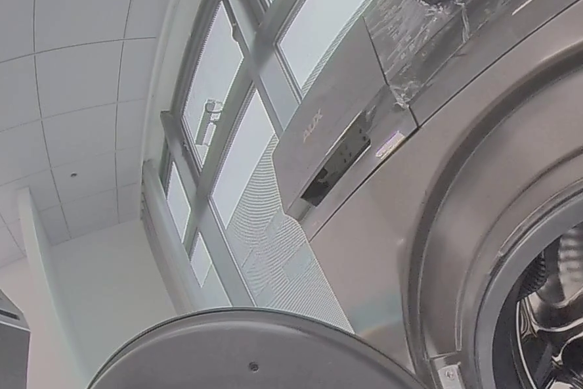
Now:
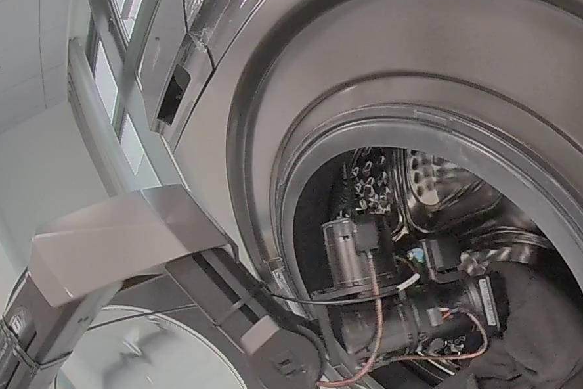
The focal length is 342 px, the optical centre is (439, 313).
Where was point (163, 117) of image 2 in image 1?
[310, 197]
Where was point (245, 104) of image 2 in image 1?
[451, 170]
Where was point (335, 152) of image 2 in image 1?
out of view
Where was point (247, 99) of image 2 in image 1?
[456, 165]
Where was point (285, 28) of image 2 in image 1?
[546, 76]
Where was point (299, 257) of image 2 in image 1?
[496, 348]
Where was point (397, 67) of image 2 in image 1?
out of view
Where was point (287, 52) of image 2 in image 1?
[541, 104]
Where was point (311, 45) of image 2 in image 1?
[579, 95]
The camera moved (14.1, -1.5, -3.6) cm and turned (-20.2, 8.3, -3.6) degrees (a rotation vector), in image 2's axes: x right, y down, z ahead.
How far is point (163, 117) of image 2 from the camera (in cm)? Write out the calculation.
Match in image 1: (310, 197)
Lens distortion: too large to triangulate
Depth ≈ 28.0 cm
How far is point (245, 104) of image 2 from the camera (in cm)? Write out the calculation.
Match in image 1: (451, 170)
Lens distortion: too large to triangulate
Depth ≈ 21.4 cm
